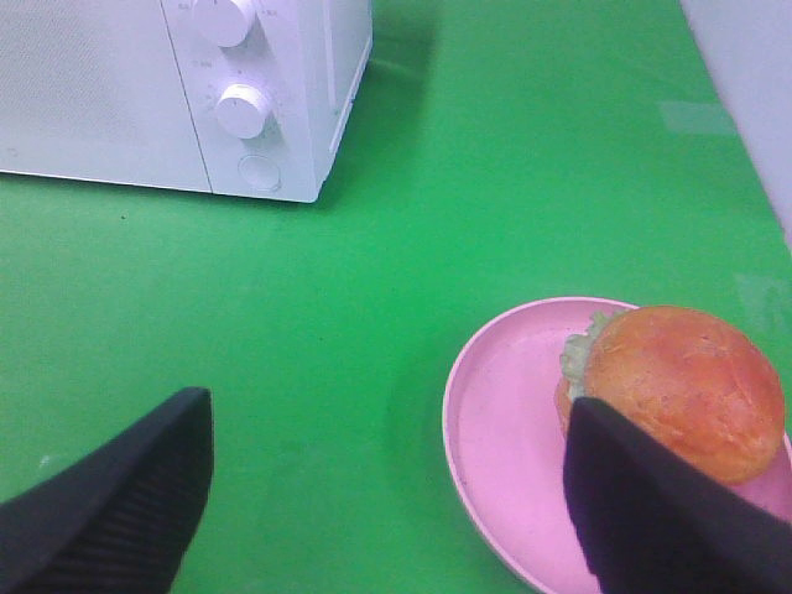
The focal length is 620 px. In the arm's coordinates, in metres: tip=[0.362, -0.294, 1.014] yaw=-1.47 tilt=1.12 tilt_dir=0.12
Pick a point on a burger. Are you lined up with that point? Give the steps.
Burger: pixel (682, 390)
Going straight down, the gripper lands: below the image
Gap right in the image ≈ 0.145 m
Gap up in the image ≈ 0.115 m
Image right, in the arm's axes = (cos(yaw), sin(yaw)) = (cos(-1.47), sin(-1.47)) = (0.101, -0.995)
Image up, in the arm's axes = (-sin(yaw), cos(yaw)) = (0.995, 0.101)
Move = gap right * image right + gap up * image up = 0.145 * (0.101, -0.995) + 0.115 * (0.995, 0.101) = (0.129, -0.133) m
New position = tip + move = (0.362, -0.294) + (0.129, -0.133) = (0.491, -0.427) m
Distance to move = sqrt(0.129^2 + (-0.133)^2) = 0.185 m
Lined up (within 0.02 m)? 0.185 >= 0.02, so no
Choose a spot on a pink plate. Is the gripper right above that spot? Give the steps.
Pink plate: pixel (507, 420)
Going straight down, the gripper lands: below the image
Gap right in the image ≈ 0.068 m
Gap up in the image ≈ 0.147 m
Image right, in the arm's axes = (cos(yaw), sin(yaw)) = (cos(-1.47), sin(-1.47)) = (0.101, -0.995)
Image up, in the arm's axes = (-sin(yaw), cos(yaw)) = (0.995, 0.101)
Move = gap right * image right + gap up * image up = 0.068 * (0.101, -0.995) + 0.147 * (0.995, 0.101) = (0.153, -0.053) m
New position = tip + move = (0.362, -0.294) + (0.153, -0.053) = (0.515, -0.347) m
Distance to move = sqrt(0.153^2 + (-0.053)^2) = 0.162 m
Lined up (within 0.02 m)? 0.162 >= 0.02, so no
